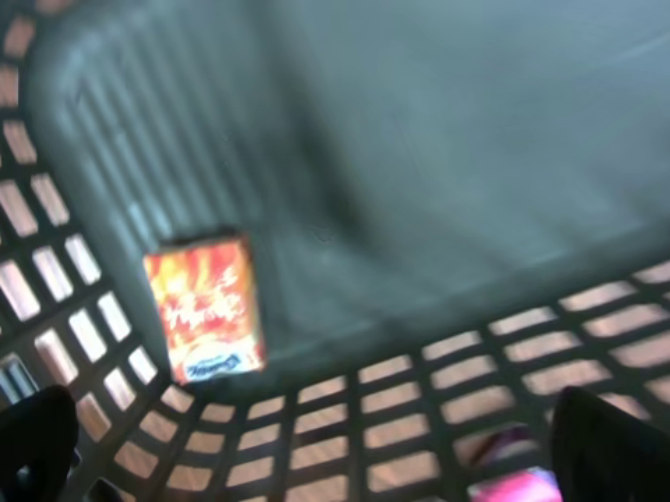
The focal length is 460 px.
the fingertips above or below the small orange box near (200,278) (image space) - Below.
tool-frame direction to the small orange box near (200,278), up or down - Down.
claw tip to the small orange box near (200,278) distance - 15.3cm.
